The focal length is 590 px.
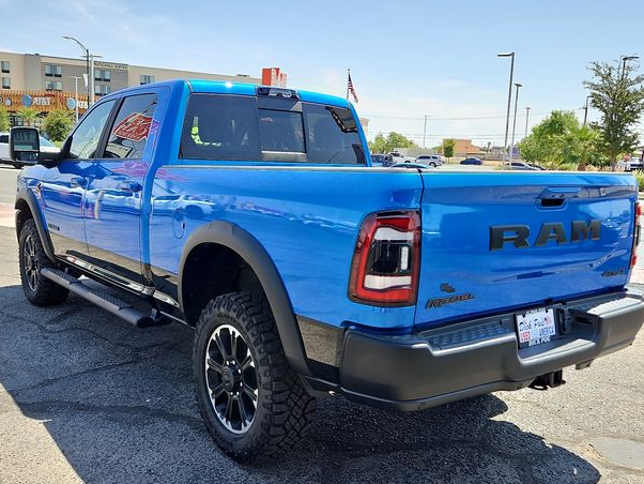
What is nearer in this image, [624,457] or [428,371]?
[428,371]

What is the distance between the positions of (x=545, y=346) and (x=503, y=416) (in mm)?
1105

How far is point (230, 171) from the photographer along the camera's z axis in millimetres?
3068

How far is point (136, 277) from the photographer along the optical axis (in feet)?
13.3

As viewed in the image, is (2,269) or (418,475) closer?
(418,475)

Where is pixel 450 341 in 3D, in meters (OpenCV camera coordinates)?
(0.53, 0.41, 2.43)

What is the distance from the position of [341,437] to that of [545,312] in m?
1.34

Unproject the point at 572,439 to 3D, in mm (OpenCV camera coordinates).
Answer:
(1468, 1155, 3447)

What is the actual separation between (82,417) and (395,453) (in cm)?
185

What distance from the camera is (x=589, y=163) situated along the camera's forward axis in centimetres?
3661

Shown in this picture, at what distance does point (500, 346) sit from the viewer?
252 centimetres

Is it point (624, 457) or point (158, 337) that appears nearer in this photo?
point (624, 457)

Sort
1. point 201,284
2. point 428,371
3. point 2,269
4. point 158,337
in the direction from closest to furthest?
point 428,371 < point 201,284 < point 158,337 < point 2,269

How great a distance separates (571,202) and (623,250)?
622 mm

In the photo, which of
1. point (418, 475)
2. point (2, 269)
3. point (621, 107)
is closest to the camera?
point (418, 475)

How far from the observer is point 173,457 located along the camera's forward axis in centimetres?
308

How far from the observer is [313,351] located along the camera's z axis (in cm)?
258

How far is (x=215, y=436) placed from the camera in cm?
313

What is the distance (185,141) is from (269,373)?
1796 millimetres

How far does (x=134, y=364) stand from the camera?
14.5 feet

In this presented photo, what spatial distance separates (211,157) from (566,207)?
2272 mm

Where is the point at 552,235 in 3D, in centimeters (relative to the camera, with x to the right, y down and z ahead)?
(110, -3, 281)

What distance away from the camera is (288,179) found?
2.72 metres
